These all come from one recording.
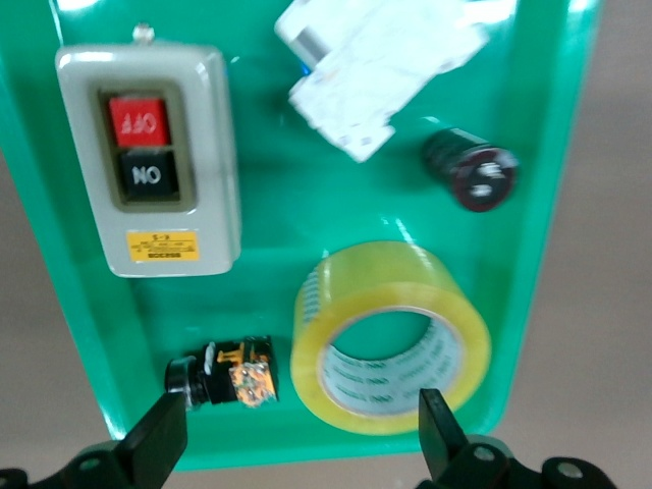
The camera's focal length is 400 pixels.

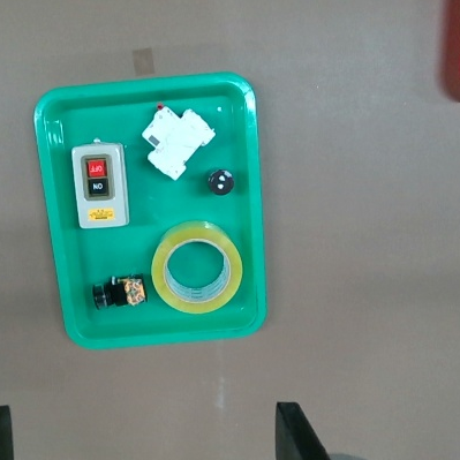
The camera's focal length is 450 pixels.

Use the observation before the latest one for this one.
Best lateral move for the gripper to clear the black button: left.
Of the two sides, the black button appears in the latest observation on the left.
